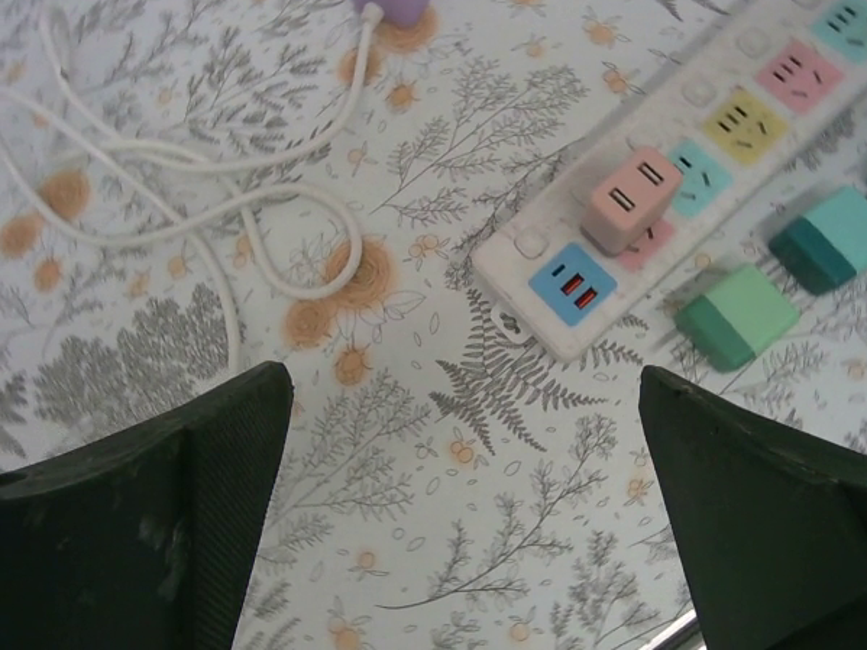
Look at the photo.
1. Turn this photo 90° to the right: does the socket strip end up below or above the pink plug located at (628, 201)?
Below.
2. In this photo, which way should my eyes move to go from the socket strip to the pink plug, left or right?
Left.
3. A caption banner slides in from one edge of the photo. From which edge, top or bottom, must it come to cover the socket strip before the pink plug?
Top.
